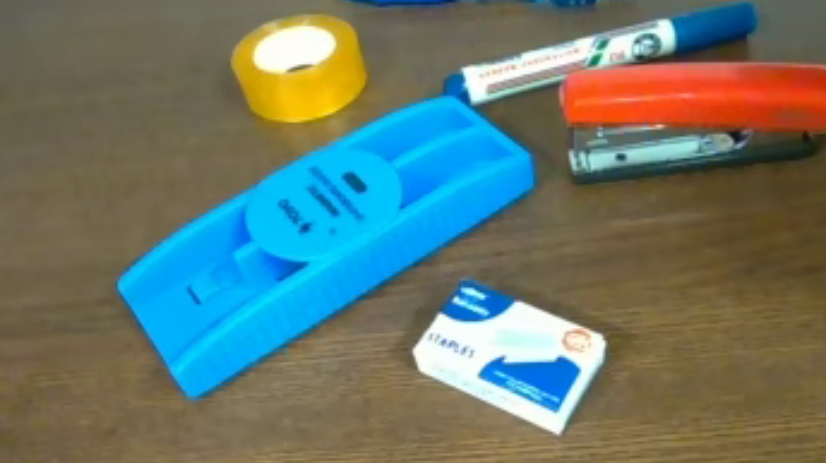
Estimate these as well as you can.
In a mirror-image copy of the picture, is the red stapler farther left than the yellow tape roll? yes
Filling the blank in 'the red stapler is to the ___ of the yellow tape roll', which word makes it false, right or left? left
